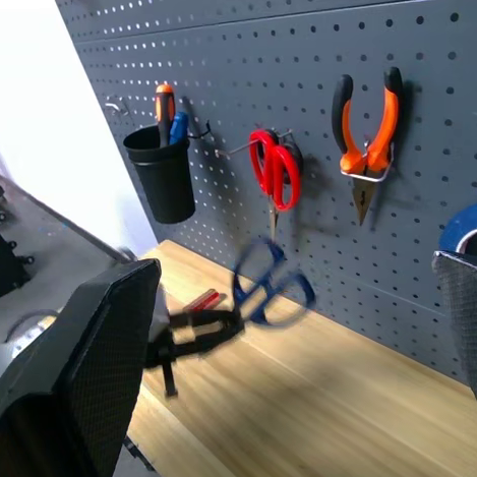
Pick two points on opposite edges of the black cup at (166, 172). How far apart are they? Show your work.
Real size ≈ 6.8 cm
Edges: (141, 183), (188, 163)
Size in pixels = √((188 - 141)² + (183 - 163)²) = 51 px
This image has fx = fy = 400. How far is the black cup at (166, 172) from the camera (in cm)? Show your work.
Depth = focal length × real size / size in pixels = 400 × 6.8 / 51 = 53.3 cm
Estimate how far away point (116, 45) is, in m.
0.550
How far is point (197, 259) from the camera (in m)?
0.766
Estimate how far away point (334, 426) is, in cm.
45.2
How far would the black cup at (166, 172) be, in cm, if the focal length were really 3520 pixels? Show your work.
Depth = focal length × real size / size in pixels = 3520 × 6.8 / 51 = 469.3 cm
